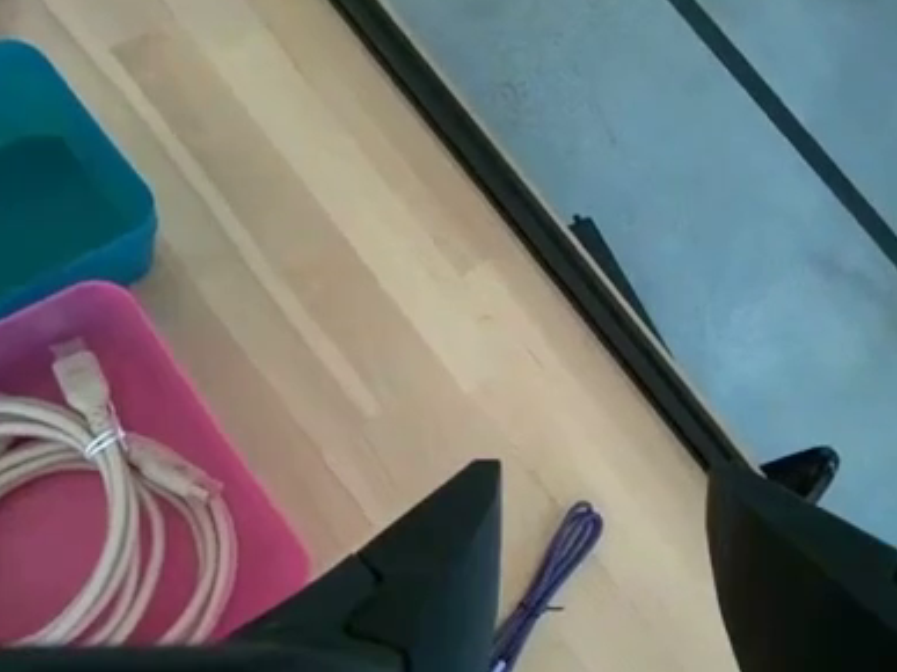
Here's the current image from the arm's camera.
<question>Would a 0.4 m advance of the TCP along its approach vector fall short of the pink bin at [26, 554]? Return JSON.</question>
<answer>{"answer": false}</answer>
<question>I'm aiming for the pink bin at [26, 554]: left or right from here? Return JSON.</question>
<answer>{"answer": "left"}</answer>
